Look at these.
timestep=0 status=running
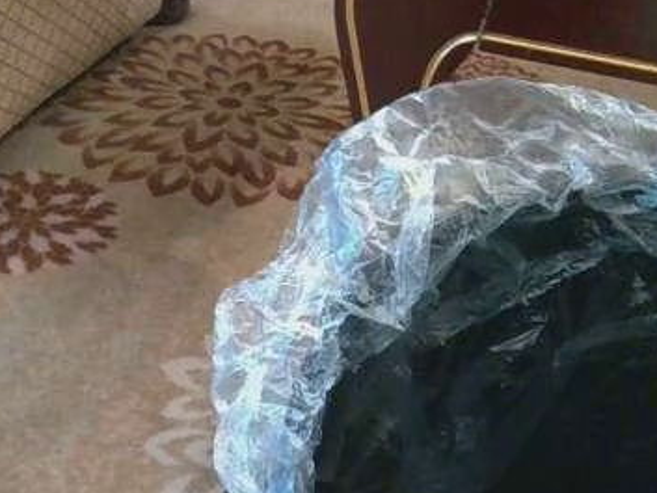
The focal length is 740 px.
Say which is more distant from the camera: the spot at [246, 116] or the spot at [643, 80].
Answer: the spot at [246, 116]
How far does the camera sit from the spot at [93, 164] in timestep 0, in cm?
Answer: 100.0 cm
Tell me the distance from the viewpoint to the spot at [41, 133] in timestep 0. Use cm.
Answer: 104.8 cm
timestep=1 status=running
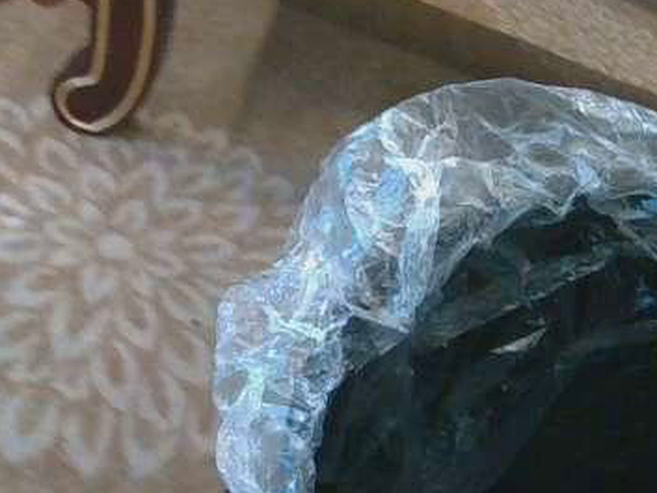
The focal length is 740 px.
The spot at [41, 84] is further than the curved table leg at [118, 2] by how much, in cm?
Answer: 11.6 cm
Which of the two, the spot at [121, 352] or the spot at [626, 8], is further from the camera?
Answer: the spot at [626, 8]
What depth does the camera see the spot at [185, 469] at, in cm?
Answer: 50.6 cm
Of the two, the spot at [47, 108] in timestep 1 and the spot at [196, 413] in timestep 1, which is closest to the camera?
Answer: the spot at [196, 413] in timestep 1
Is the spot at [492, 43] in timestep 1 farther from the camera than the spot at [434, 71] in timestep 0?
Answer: yep
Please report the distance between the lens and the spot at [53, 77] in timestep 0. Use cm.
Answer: 102.7 cm
